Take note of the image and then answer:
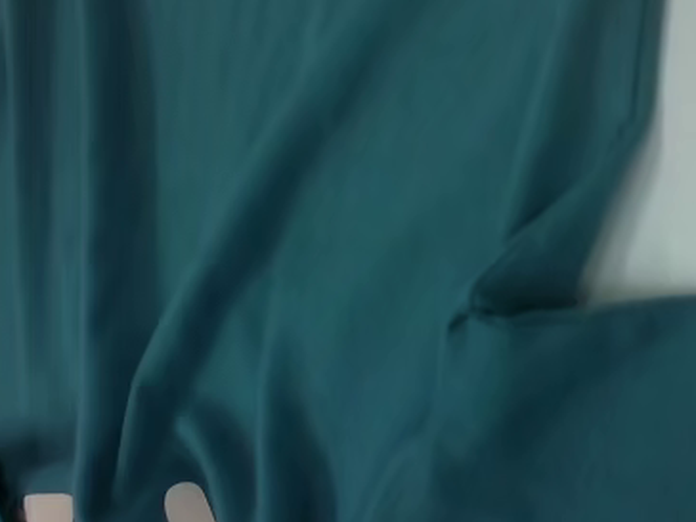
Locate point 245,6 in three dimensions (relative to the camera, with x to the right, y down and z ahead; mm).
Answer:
(-34, -86, 390)

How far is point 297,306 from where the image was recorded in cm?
32.8

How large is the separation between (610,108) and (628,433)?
0.07 meters

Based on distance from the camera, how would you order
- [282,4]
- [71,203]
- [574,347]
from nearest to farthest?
[574,347] < [282,4] < [71,203]

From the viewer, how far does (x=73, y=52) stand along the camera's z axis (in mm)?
487

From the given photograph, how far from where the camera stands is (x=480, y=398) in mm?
268

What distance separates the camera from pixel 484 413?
0.875ft

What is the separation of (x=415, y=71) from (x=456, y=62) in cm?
1.5

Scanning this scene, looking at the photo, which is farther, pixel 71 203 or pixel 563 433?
pixel 71 203

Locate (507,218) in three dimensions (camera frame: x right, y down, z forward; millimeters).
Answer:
(38, -10, 272)

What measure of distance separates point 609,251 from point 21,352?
11.49 inches

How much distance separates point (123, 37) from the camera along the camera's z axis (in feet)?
1.47

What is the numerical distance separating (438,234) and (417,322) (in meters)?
0.02

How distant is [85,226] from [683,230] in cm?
23.5

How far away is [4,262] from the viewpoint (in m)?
0.51

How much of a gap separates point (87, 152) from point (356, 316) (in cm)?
16.1

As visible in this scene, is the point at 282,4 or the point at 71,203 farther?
the point at 71,203

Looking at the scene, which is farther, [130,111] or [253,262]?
[130,111]

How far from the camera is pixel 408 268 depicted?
0.30 m

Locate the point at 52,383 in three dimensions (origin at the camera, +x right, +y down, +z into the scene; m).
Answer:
(-0.114, 0.047, 0.453)

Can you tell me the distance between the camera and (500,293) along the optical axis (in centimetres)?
26.9

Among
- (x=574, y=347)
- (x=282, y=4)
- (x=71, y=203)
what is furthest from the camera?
(x=71, y=203)

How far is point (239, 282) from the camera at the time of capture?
1.149ft
